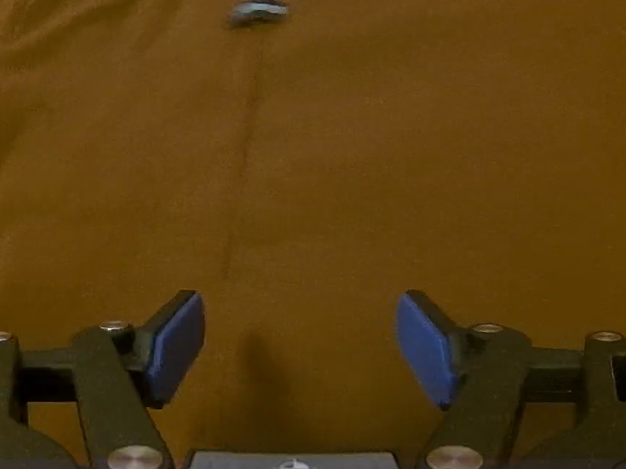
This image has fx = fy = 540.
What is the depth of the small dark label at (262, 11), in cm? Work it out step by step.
True size ~ 3.2 cm
Endpoints: (229, 17), (288, 7)
Apparent size = sqrt((288 - 229)**2 + (17 - 7)**2) = 60 px
Depth = focal length * true size / apparent size = 540 * 3.2 / 60 = 28.8 cm
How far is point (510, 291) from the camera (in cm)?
18.3
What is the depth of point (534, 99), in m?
0.213
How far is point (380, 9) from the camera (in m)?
0.256
